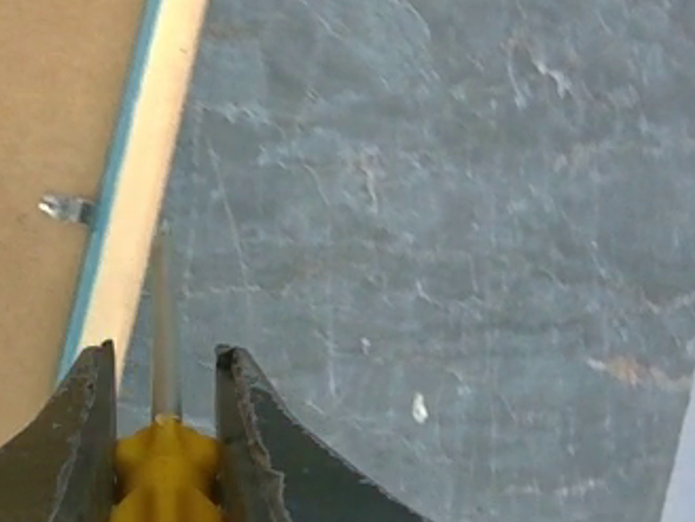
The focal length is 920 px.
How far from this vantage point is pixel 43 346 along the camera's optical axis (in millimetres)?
249

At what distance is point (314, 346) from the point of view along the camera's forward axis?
0.315 meters

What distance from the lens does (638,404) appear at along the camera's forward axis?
419 millimetres

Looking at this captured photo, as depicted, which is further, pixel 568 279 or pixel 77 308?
pixel 568 279

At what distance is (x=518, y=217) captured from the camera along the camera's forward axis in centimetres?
37.7

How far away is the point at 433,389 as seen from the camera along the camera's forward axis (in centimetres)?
34.8

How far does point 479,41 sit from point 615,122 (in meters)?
0.082

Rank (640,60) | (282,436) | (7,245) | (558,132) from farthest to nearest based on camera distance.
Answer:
(640,60) → (558,132) → (7,245) → (282,436)

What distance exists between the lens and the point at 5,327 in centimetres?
24.2

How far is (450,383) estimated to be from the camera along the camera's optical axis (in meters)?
0.353

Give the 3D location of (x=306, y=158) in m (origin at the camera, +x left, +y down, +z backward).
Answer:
(0.015, -0.035, -0.315)

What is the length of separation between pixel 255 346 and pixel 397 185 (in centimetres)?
8.3

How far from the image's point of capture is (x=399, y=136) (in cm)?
34.1

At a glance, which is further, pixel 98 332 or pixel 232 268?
pixel 232 268

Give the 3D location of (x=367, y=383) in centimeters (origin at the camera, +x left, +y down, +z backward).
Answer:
(-0.6, 4.3, -32.8)

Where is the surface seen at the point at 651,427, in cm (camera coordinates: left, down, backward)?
(-12.8, 7.2, -42.4)

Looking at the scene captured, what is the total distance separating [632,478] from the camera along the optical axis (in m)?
0.415

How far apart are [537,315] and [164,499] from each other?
0.299 meters

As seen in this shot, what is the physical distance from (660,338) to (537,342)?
76mm

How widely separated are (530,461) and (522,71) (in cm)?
15.4

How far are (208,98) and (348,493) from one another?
0.221m

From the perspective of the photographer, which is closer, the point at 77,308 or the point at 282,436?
the point at 282,436

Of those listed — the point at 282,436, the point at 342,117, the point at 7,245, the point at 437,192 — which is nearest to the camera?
the point at 282,436
